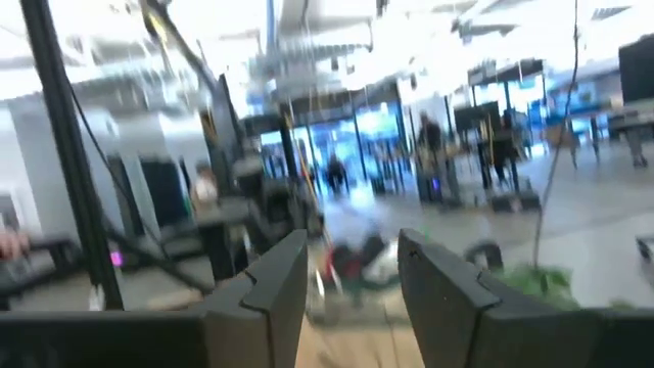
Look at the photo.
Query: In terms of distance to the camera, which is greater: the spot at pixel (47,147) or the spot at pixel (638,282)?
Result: The spot at pixel (47,147).
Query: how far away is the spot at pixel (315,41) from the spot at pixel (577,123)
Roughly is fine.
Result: 4.5 meters.
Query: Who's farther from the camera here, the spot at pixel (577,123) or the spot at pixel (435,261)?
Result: The spot at pixel (577,123).
